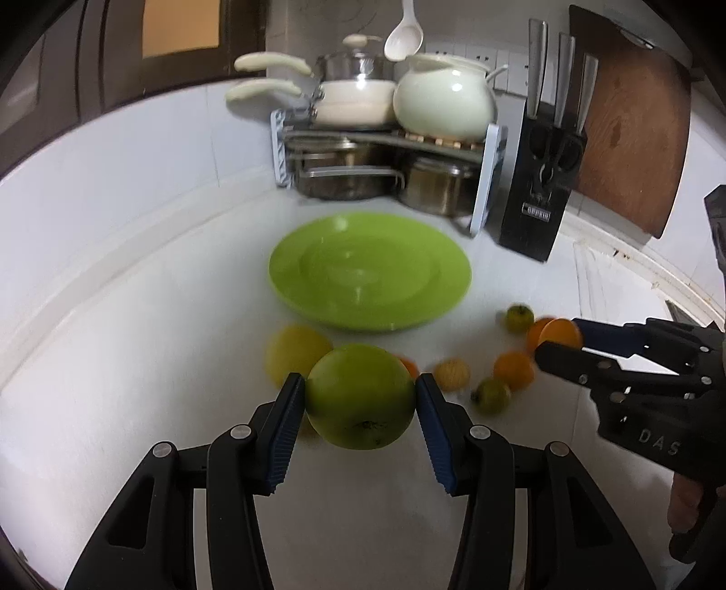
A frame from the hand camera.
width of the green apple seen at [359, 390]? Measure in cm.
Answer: 4.5 centimetres.
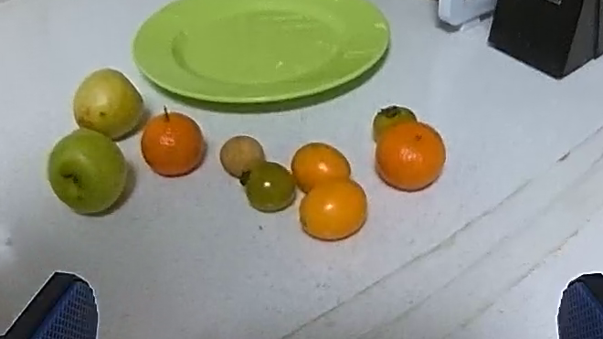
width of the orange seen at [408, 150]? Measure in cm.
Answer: 4.2 centimetres.
